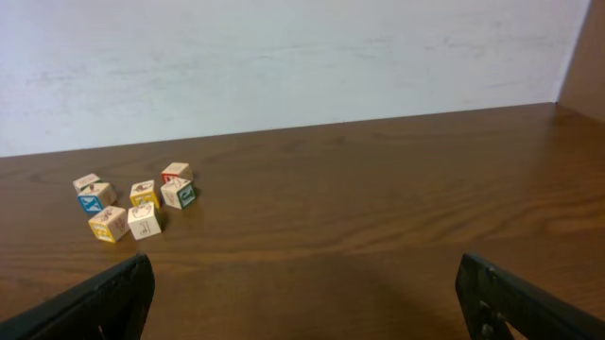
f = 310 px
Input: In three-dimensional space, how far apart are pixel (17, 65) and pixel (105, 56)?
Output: 155 mm
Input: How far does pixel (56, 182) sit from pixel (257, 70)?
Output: 390 mm
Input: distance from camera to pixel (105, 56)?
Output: 537 mm
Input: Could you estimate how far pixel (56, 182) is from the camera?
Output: 504 mm
